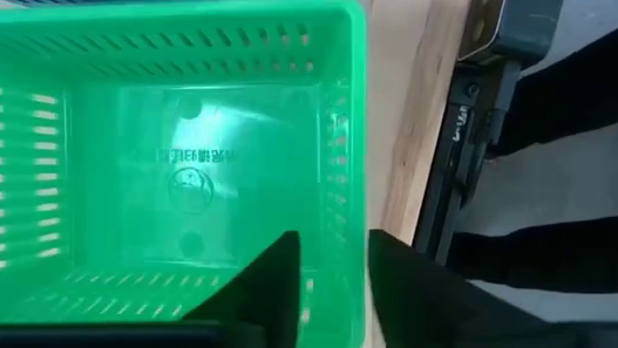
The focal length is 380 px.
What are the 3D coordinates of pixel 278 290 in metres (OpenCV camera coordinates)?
(-0.006, 0.021, 0.069)

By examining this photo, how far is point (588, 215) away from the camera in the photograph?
1.039 meters

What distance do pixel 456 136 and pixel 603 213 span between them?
1.080 meters

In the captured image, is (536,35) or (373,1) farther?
(373,1)

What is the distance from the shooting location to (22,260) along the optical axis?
0.161m

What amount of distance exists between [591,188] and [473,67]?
3.498 ft

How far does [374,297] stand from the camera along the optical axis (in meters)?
0.097

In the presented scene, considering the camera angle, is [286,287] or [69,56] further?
[69,56]

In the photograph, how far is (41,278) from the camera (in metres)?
0.171

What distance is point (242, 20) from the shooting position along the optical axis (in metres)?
0.122

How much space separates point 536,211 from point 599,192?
170 mm

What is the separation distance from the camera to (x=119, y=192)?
0.196m

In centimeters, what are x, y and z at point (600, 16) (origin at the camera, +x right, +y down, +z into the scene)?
(76.5, -41.2, 101.9)

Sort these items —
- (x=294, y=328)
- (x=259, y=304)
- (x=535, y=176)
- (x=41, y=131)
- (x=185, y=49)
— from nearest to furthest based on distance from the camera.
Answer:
(x=259, y=304), (x=294, y=328), (x=185, y=49), (x=41, y=131), (x=535, y=176)

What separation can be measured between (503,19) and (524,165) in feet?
3.314

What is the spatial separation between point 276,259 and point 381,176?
0.513 ft

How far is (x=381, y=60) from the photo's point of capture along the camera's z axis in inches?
8.98

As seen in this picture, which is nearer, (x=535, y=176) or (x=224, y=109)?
(x=224, y=109)

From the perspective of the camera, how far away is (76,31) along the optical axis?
12.8 centimetres

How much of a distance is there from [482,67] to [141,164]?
0.189 metres

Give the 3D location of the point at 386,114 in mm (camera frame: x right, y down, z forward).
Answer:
(46, -36, 229)

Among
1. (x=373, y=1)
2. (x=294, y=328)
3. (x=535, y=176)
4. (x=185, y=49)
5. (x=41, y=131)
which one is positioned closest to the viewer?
(x=294, y=328)

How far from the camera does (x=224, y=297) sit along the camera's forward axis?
6.6 cm
